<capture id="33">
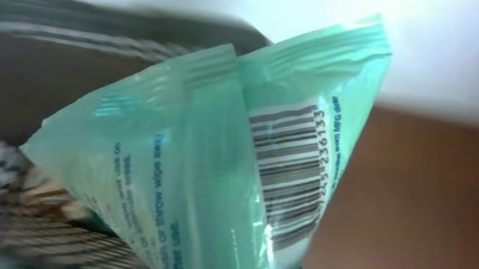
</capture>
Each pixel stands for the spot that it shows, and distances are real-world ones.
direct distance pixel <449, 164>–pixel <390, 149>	10.9 cm.
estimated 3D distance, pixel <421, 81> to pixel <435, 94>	5.0 cm.
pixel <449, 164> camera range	51.1 cm.
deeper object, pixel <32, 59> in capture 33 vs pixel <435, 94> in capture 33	Pixel <435, 94> in capture 33.
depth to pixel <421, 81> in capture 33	50.5 cm.
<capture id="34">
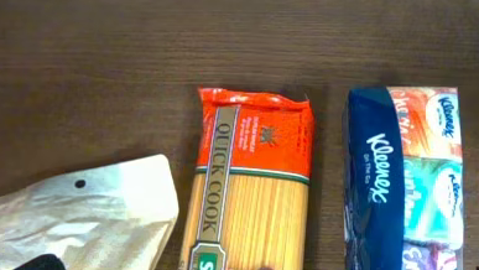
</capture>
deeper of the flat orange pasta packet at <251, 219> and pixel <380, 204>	The flat orange pasta packet at <251, 219>.
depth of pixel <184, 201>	31.9 cm.
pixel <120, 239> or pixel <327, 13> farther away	Pixel <327, 13>.
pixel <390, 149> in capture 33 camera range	52.7 cm.
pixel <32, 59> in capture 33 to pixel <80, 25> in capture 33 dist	10.1 cm.
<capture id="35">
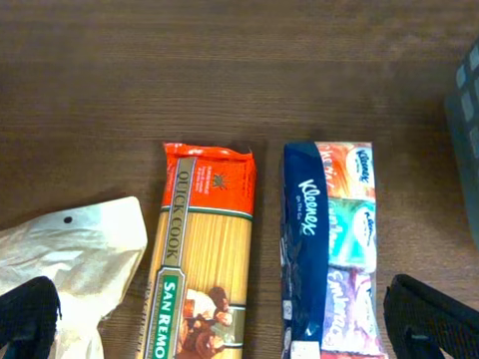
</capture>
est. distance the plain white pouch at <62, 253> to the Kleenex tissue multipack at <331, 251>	22.4 cm.
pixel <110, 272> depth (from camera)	26.9 cm.
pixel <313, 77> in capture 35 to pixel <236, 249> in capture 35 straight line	21.9 cm.
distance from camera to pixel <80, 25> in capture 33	34.9 cm.
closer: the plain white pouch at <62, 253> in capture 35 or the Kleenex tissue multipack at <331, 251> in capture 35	The Kleenex tissue multipack.
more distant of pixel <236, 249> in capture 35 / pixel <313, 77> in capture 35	Pixel <313, 77> in capture 35.
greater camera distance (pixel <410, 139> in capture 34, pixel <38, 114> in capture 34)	Pixel <38, 114> in capture 34.
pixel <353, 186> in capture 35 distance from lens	25.5 cm.
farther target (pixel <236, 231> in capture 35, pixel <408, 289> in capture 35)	Pixel <236, 231> in capture 35.
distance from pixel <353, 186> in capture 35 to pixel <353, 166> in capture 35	1.8 cm.
